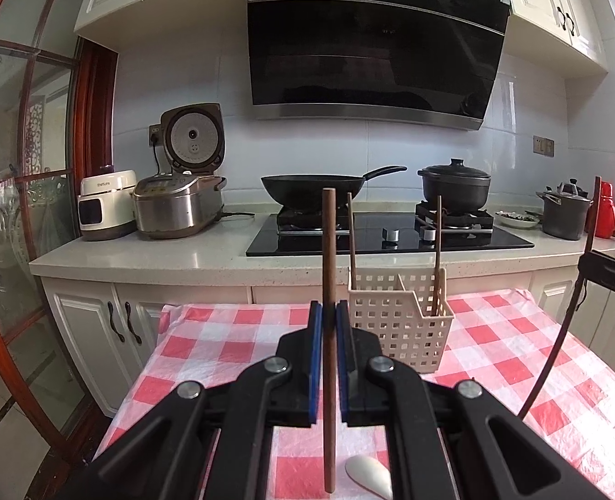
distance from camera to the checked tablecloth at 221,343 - 0.472 m
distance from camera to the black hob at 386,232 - 0.671 m
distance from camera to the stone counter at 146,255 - 0.651 m
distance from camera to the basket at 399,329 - 0.352 m
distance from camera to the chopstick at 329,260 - 0.132 m
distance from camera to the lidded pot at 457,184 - 0.721 m
